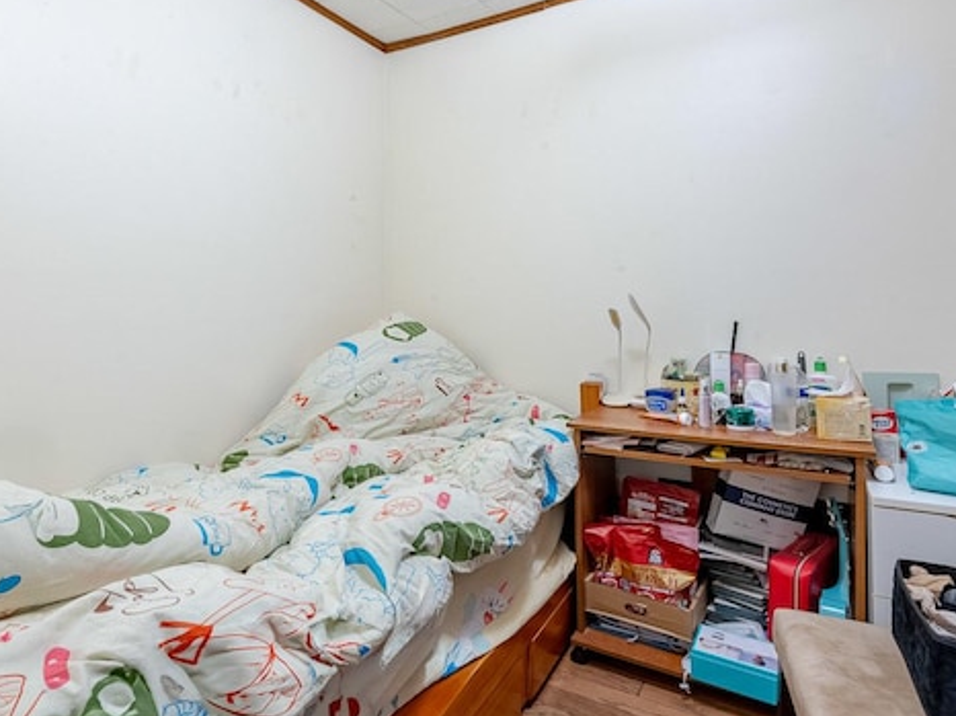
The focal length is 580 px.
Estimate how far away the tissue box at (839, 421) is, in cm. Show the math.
Opposite edges: (815, 418), (870, 418)
Physical size ≈ 14.8 cm
Apparent size = 870 - 815 = 55 px
Distance from the camera = focal length × physical size / apparent size = 580 × 14.8 / 55 = 156.1 cm
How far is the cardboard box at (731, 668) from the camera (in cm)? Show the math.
Opposite edges: (684, 665), (778, 665)
Physical size ≈ 25.3 cm
Apparent size = 778 - 684 = 94 px
Distance from the camera = focal length × physical size / apparent size = 580 × 25.3 / 94 = 156.1 cm
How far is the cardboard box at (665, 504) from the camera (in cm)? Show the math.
Opposite edges: (620, 495), (700, 505)
Physical size ≈ 26.8 cm
Apparent size = √((700 - 620)² + (505 - 495)²) = 81 px
Distance from the camera = focal length × physical size / apparent size = 580 × 26.8 / 81 = 191.9 cm
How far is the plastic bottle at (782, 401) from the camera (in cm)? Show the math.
Opposite edges: (784, 360), (786, 434)
Physical size ≈ 21.7 cm
Apparent size = √((786 - 784)² + (434 - 360)²) = 74 px
Distance from the camera = focal length × physical size / apparent size = 580 × 21.7 / 74 = 170.1 cm
